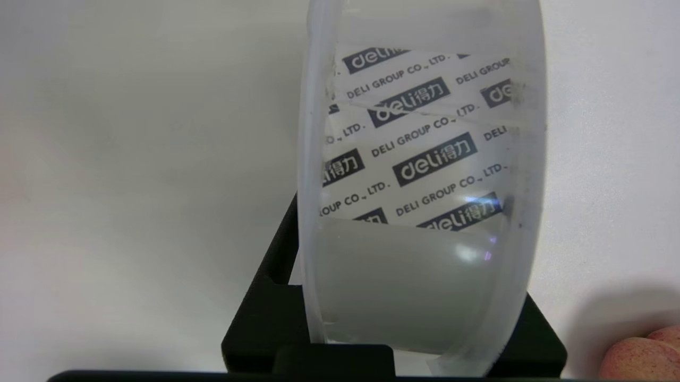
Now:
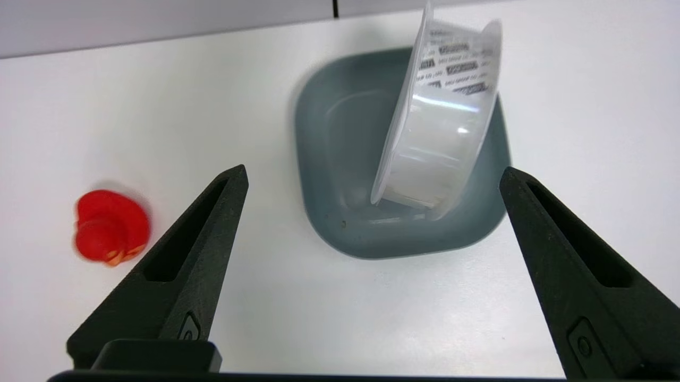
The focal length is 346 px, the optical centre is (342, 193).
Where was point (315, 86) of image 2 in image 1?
out of view
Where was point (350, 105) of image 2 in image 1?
out of view
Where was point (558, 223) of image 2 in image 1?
on the gripper
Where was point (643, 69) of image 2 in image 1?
out of view
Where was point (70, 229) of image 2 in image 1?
out of view
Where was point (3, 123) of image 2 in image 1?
out of view
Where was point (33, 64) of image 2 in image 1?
out of view
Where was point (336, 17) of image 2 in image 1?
out of view
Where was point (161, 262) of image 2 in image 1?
on the gripper
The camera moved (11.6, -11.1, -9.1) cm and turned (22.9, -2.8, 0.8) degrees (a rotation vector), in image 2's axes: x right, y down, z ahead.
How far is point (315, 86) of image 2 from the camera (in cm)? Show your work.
Match in image 1: out of view, so can't triangulate
Depth ~ 24.5 cm
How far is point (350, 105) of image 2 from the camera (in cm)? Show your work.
Match in image 1: out of view, so can't triangulate
Depth ~ 25.4 cm
